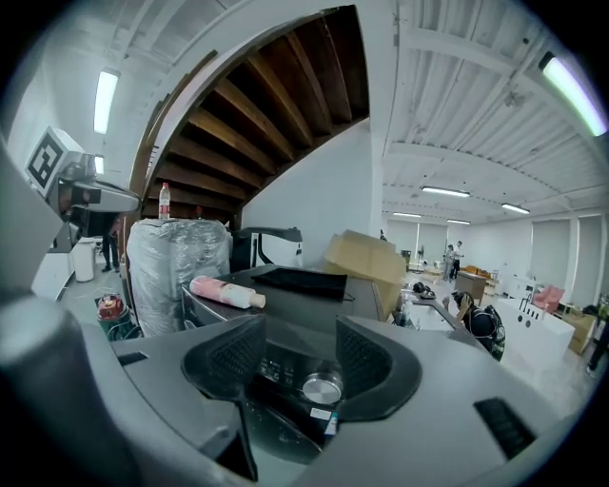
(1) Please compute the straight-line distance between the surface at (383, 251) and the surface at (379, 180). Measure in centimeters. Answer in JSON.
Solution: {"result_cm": 133.4}
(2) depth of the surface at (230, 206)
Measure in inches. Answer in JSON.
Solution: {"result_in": 71.7}
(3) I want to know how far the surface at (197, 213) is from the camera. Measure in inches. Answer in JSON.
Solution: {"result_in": 54.7}
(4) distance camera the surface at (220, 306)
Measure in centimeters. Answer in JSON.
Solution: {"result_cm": 30.1}
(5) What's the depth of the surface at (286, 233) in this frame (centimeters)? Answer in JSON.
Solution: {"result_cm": 129.1}
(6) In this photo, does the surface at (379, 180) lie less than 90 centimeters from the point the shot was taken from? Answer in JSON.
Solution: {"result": false}
